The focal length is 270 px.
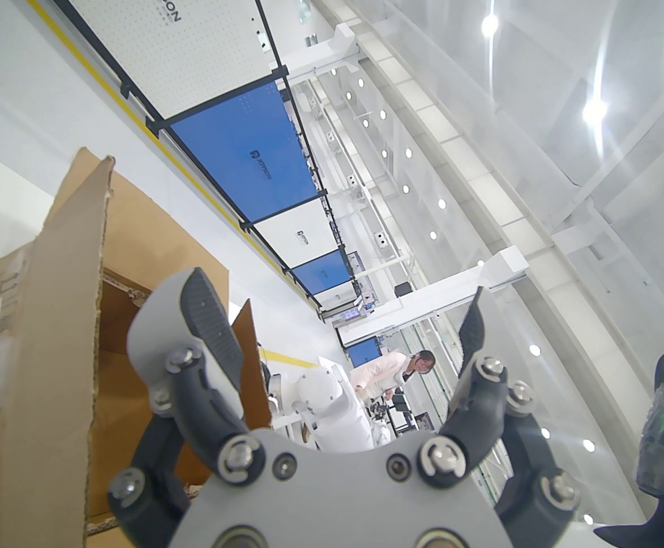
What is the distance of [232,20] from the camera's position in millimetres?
1692

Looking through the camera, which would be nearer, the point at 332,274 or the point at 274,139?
the point at 274,139

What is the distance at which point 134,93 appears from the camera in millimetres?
1884

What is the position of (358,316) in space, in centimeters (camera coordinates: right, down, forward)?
(60.0, 94.0, 600.1)

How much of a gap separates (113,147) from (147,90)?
61.7 cm

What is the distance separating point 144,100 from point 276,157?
1.118 meters

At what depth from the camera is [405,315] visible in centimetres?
546.7

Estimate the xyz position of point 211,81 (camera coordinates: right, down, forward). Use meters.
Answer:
(-0.890, -1.417, 1.969)

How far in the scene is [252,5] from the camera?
1.659 m

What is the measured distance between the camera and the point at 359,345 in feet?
20.051

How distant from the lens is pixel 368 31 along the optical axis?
6.281 m

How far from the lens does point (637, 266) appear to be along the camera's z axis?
125.29 inches

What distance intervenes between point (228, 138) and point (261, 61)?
69.1cm

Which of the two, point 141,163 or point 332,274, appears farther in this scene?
point 332,274

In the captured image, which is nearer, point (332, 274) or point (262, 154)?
point (262, 154)

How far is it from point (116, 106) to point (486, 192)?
5253 millimetres

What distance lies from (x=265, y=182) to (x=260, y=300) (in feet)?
4.253

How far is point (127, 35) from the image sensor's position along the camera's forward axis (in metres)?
1.599

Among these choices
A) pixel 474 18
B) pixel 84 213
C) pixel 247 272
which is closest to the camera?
pixel 84 213

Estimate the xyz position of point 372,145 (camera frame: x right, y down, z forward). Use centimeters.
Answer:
(112.7, -357.3, 744.3)

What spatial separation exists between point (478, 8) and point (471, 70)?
0.884 m

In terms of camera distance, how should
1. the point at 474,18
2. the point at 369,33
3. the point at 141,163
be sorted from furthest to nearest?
the point at 369,33 → the point at 474,18 → the point at 141,163

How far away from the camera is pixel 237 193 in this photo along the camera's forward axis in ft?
9.602
